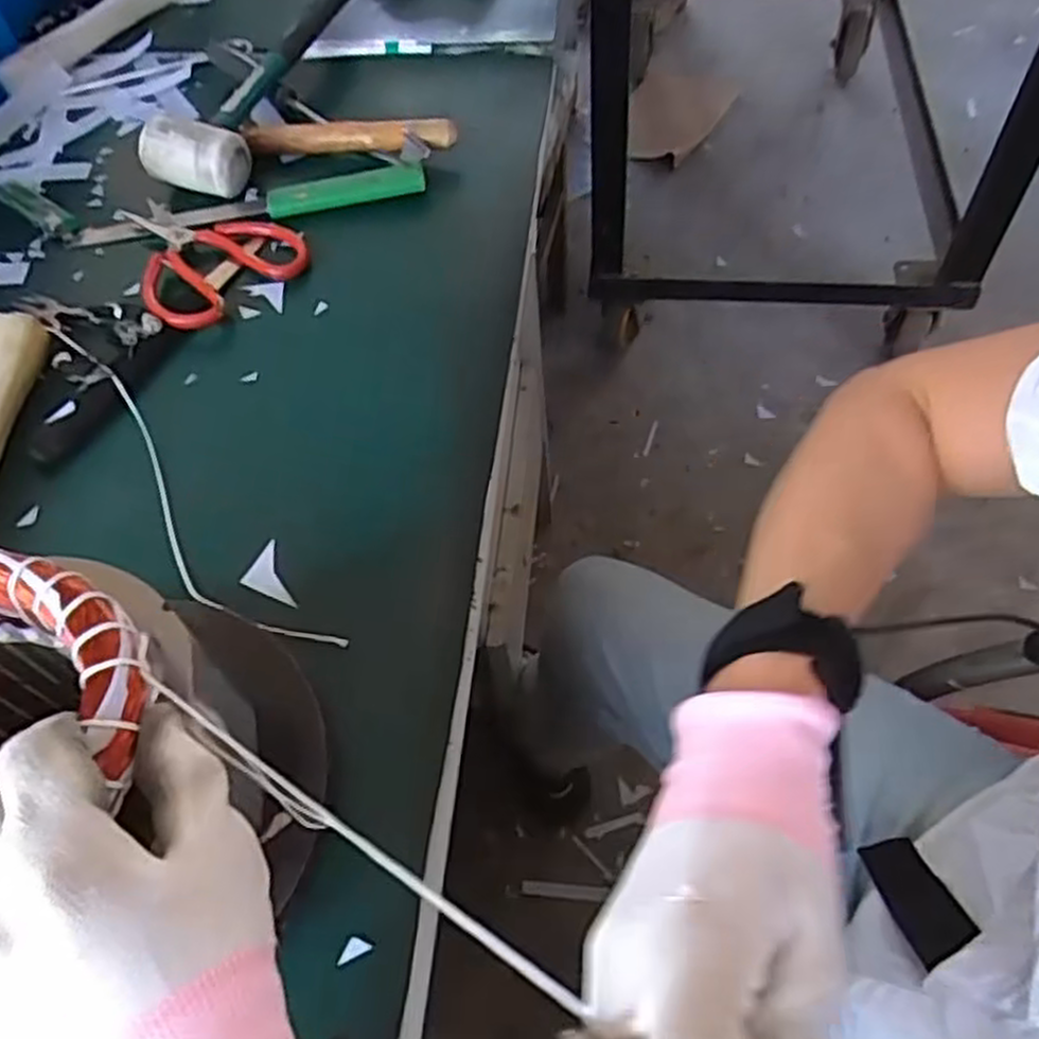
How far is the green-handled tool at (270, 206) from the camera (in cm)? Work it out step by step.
Edge pixels: (69, 244), (424, 176)
True size parallel to the image plane ≈ 27.3 cm
Size in the image = √((424 − 69)² + (244 − 176)²) = 361 px
Focal length ≈ 820 px
Distance = focal length × true size / size in the image = 820 × 27.3 / 361 = 62.0 cm
